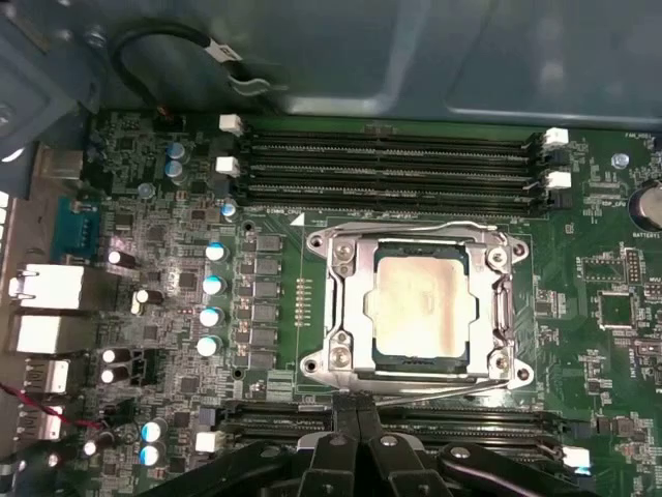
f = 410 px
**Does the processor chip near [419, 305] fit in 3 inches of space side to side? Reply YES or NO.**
YES

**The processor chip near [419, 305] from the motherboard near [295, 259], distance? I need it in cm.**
Somewhere around 5.9 centimeters.

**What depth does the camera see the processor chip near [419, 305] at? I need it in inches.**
Depth: 7.0 inches.

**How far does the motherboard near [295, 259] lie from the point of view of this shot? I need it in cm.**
About 18.9 centimeters from the camera.

